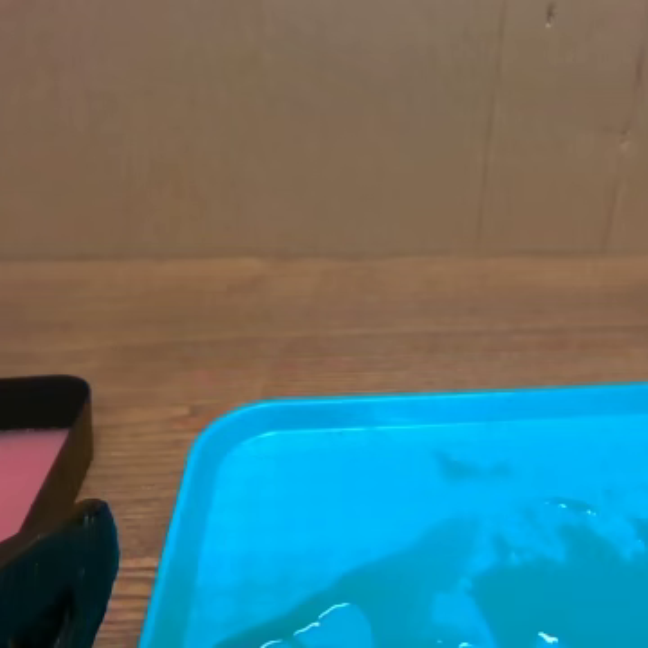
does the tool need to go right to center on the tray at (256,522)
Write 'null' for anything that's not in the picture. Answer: Nope.
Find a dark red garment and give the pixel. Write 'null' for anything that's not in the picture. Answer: null
